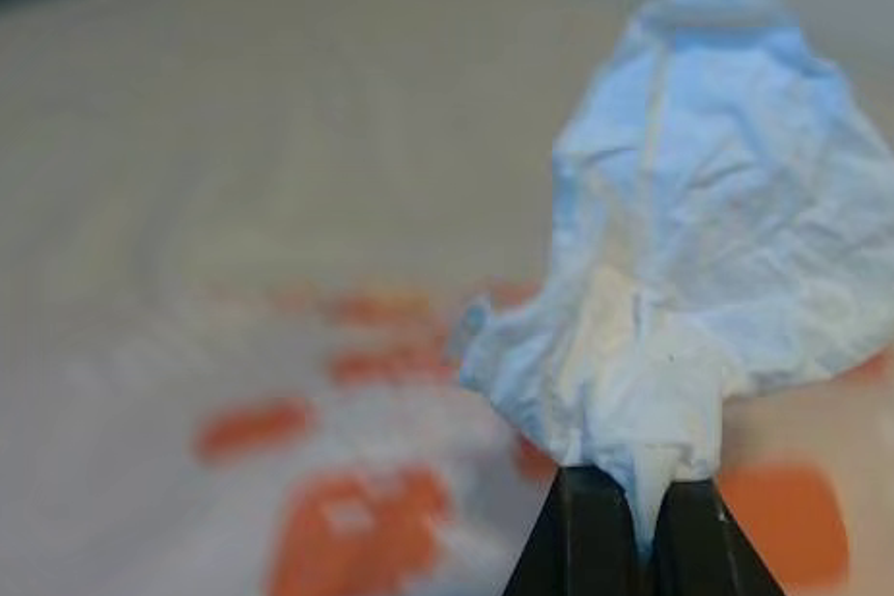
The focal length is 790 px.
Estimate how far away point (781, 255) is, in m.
0.127
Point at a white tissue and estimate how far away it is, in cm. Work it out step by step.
Position in the image: (748, 242)
Endpoints: (561, 135), (807, 380)
Span in pixels = sqrt((807 - 561)**2 + (380 - 135)**2) = 347 px
Actual span ~ 5.5 cm
Depth = focal length * actual span / span in pixels = 790 * 5.5 / 347 = 12.5 cm
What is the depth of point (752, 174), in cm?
12.7
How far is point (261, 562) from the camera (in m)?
0.139
